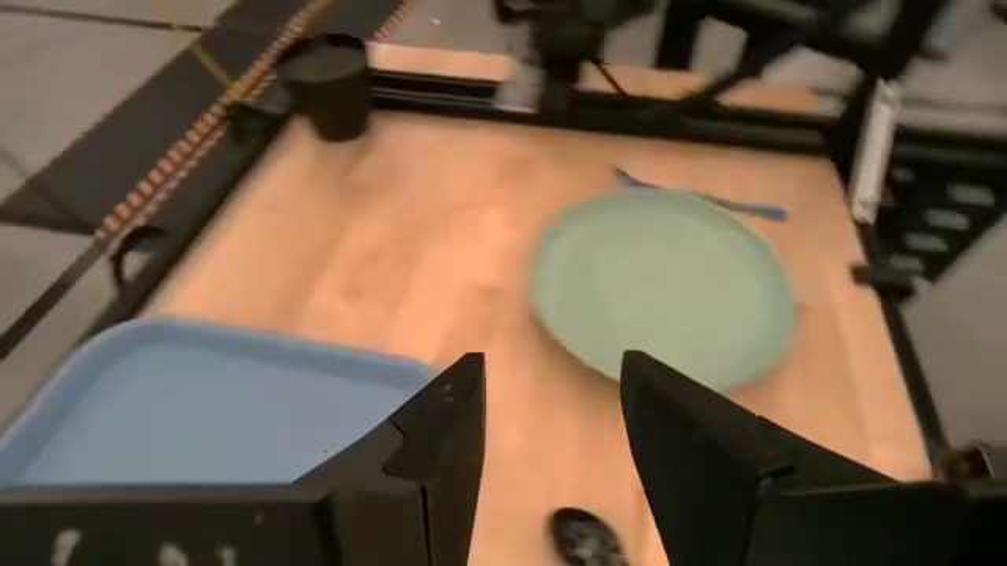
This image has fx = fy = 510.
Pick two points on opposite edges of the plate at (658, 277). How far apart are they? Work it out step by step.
Physical size ≈ 24.1 cm
Edge pixels: (531, 271), (793, 302)
Apparent size = √((793 - 531)² + (302 - 271)²) = 264 px
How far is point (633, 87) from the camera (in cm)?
72.2
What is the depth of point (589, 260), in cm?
52.3
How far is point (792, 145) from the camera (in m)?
0.63
